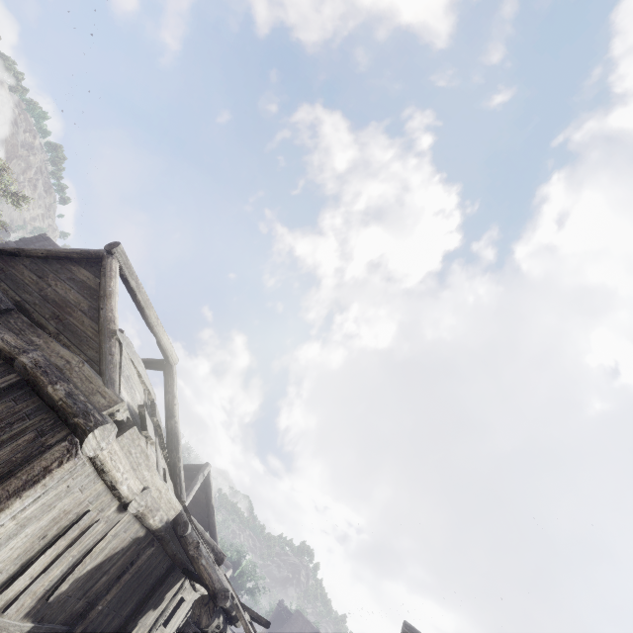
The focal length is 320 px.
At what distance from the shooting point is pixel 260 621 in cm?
977

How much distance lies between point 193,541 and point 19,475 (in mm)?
5393

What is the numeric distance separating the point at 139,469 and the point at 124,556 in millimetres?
2710

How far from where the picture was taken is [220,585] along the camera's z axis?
774 centimetres

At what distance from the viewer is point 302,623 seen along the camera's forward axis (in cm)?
4066

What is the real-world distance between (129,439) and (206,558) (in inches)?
176

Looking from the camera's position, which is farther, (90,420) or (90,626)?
(90,626)

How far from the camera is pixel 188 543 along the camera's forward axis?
830 cm

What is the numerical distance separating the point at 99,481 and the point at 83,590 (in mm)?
3089

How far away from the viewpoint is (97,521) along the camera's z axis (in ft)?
20.0

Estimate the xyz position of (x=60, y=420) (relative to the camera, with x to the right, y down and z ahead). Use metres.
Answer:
(-4.29, 1.75, 5.32)

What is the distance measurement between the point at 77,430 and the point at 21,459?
28.6 inches

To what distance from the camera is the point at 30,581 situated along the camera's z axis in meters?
5.30

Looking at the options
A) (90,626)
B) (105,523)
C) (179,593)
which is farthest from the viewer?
(179,593)

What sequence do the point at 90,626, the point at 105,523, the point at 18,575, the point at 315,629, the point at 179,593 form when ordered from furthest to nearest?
the point at 315,629
the point at 179,593
the point at 90,626
the point at 105,523
the point at 18,575

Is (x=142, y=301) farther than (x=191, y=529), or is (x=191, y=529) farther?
(x=142, y=301)

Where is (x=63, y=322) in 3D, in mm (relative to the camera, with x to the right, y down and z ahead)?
(-5717, 145, 7160)

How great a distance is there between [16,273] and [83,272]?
1686 millimetres

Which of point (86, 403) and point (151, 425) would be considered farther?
point (151, 425)

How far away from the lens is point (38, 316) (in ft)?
23.8

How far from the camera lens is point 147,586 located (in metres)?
8.91

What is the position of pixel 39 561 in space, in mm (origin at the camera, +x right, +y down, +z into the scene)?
(-4575, 4036, 5219)

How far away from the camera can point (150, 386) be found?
852cm
